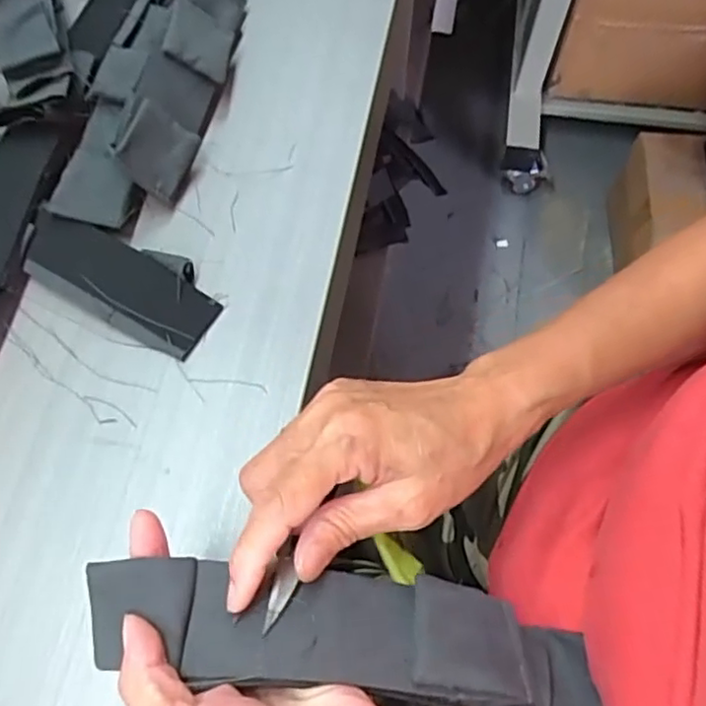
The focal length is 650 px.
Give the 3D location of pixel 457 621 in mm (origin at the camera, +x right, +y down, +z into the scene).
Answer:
(43, 111, 265)

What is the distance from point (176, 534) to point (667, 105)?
130.0 centimetres

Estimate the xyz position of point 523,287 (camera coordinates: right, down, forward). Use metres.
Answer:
(0.315, -0.120, 1.211)

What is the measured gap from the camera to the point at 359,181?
1.459ft

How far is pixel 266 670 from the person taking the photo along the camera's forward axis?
243 millimetres

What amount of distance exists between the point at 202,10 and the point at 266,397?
0.286m

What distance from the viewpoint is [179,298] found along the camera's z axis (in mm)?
386

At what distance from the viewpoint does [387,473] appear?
271mm

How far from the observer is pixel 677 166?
3.606ft

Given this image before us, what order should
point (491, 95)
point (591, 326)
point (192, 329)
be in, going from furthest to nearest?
point (491, 95) > point (192, 329) > point (591, 326)

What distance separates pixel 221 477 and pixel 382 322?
846 mm

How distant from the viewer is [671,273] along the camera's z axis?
32.6cm

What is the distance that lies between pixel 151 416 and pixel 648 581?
263 millimetres

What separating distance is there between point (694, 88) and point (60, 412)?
1.309 meters

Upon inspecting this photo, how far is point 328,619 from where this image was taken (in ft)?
0.843

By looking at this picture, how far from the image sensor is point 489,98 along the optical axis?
150.5 cm

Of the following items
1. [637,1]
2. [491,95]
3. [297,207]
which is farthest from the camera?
[491,95]

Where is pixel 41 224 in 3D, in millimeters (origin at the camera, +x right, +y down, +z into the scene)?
(-193, -79, 401)

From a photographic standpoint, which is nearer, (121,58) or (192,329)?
(192,329)

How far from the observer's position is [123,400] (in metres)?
0.372

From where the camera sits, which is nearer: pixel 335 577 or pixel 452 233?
pixel 335 577

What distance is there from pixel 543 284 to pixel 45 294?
98.7cm

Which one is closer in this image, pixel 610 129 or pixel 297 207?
pixel 297 207
